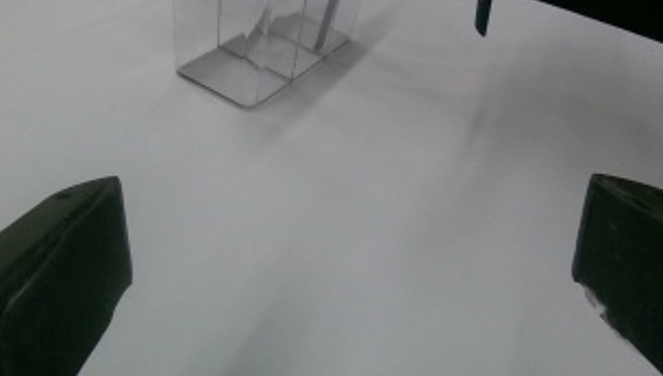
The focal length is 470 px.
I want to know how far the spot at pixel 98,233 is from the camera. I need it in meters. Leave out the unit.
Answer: 0.075
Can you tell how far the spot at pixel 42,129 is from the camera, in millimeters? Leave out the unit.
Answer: 221
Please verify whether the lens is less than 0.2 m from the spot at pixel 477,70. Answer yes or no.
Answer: no
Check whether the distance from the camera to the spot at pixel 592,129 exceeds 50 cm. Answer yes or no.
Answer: no
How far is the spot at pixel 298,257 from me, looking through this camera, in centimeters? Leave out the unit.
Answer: 20.1
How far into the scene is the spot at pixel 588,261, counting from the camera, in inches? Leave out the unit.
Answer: 3.5
